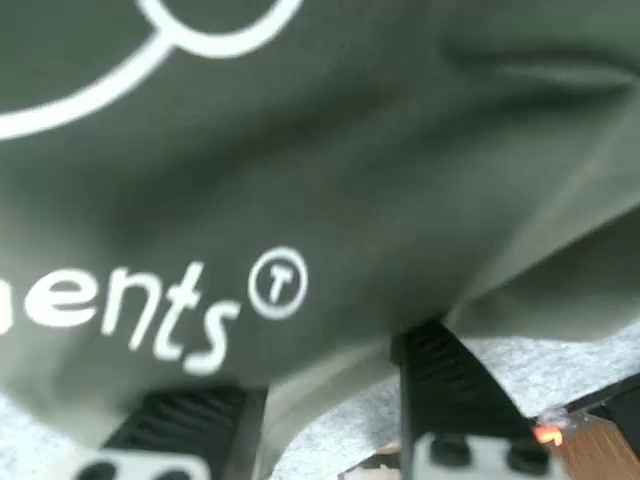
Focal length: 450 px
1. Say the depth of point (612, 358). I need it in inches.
Roughly 8.0 inches
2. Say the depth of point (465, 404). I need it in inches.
Roughly 3.5 inches
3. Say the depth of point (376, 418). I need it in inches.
Roughly 8.2 inches
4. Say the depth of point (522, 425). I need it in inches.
Roughly 3.2 inches
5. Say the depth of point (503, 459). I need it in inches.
Roughly 2.9 inches
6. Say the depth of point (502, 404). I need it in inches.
Roughly 3.5 inches
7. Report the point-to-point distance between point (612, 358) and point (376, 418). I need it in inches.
Roughly 4.3 inches
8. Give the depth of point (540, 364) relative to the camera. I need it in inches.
Roughly 7.8 inches
